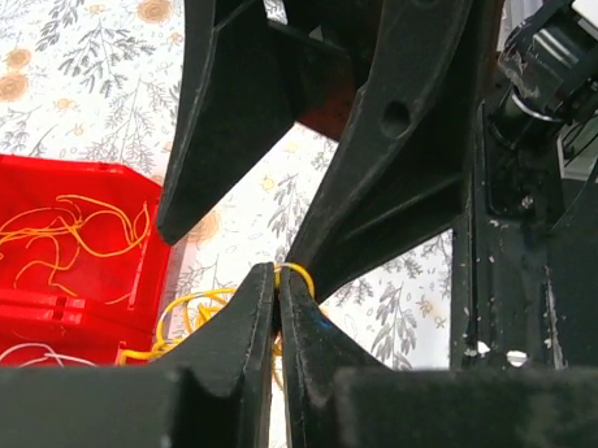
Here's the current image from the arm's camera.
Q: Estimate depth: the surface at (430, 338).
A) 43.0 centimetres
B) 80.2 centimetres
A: A
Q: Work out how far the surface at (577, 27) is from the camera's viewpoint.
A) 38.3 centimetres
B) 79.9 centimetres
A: A
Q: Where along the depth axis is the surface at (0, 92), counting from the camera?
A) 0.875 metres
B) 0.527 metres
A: B
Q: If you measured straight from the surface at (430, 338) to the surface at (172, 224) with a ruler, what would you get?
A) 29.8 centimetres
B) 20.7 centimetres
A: A
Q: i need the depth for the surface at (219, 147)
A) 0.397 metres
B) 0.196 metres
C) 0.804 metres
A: B
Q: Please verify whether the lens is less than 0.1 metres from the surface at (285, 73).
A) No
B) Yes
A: A
